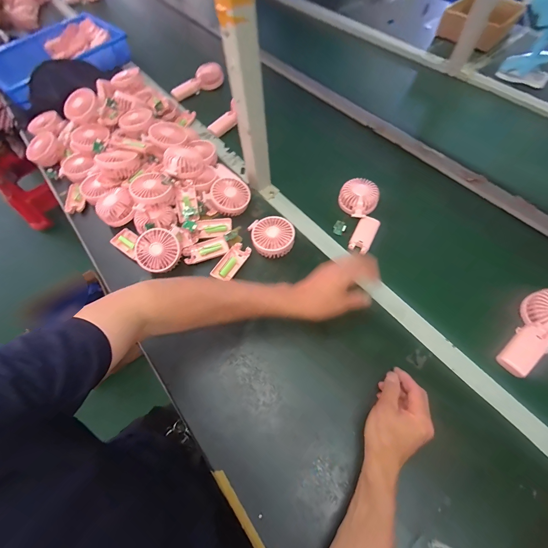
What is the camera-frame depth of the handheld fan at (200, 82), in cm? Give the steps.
Edges: (170, 92), (223, 73)
True size parallel to the image plane ≈ 18.9 cm
Size in pixels = sqrt((223 - 170)^2 + (92 - 73)^2) = 56 px
Focal length ≈ 280 px
Depth = focal length * true size / size in pixels = 280 * 18.9 / 56 = 94.5 cm
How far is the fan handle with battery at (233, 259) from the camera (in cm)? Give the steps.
Edges: (241, 244), (215, 278)
True size parallel to the image plane ≈ 9.0 cm
Size in pixels = sqrt((241 - 215)^2 + (278 - 244)^2) = 43 px
Depth = focal length * true size / size in pixels = 280 * 9.0 / 43 = 58.6 cm
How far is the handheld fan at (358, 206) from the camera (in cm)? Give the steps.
Edges: (359, 177), (360, 253)
True size parallel to the image plane ≈ 17.0 cm
Size in pixels = sqrt((360 - 359)^2 + (253 - 177)^2) = 76 px
Depth = focal length * true size / size in pixels = 280 * 17.0 / 76 = 62.6 cm
